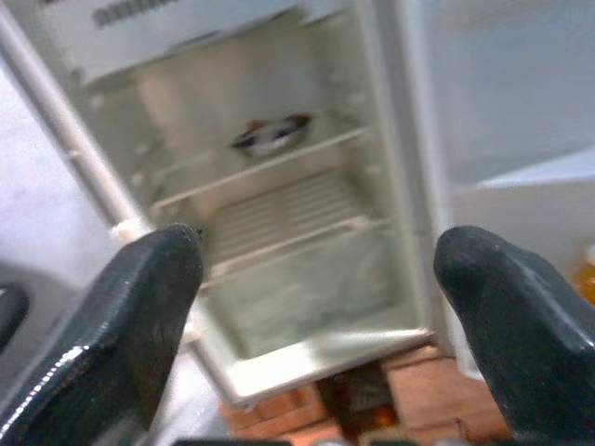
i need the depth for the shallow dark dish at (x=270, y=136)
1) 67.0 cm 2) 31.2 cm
1)
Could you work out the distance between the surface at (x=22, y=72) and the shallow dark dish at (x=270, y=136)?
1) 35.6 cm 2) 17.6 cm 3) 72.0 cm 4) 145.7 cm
1)
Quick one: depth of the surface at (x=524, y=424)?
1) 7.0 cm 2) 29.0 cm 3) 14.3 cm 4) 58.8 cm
1)
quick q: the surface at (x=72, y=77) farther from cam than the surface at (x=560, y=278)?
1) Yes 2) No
1)
